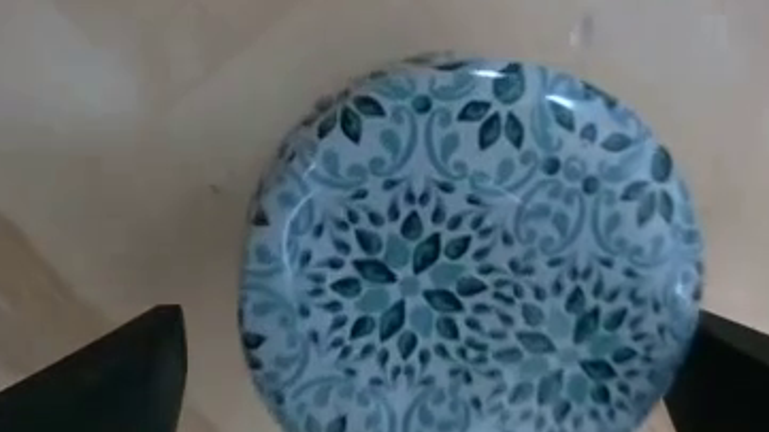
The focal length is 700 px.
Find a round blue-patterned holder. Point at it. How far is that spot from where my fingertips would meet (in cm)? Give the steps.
Where the fingertips would meet: pixel (437, 342), depth ≈ 10.9 cm
Round blue-patterned holder: pixel (465, 271), depth ≈ 8.8 cm
Forward = object depth - fingertip depth = 8.8 - 10.9 = -2.1 cm
Right of the fingertips ≈ 0.2 cm
Down from the fingertips ≈ -1.2 cm
Distance = sqrt(forward^2 + right^2 + down^2) = sqrt((-2.1)^2 + 0.2^2 + (-1.2)^2) = 2.4 cm
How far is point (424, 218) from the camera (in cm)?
8.7
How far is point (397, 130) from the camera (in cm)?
8.4
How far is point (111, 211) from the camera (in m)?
0.119
